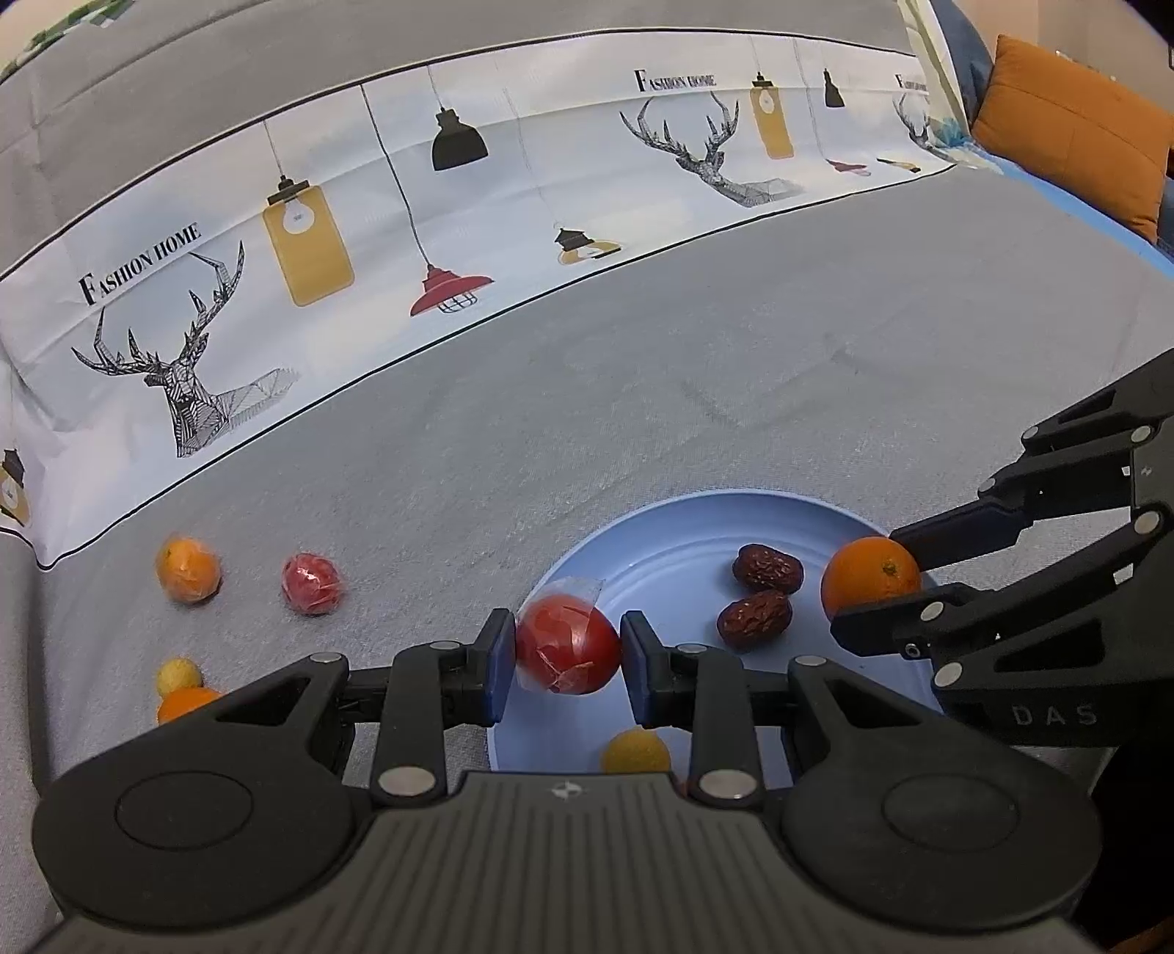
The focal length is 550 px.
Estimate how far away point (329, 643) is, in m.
0.246
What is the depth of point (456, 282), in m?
0.463
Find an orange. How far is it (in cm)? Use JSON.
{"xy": [874, 568], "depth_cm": 16.0}
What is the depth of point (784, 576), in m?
0.222
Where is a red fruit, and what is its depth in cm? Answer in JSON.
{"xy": [569, 647], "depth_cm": 14.6}
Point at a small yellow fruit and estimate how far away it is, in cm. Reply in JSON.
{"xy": [637, 750], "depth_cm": 17.9}
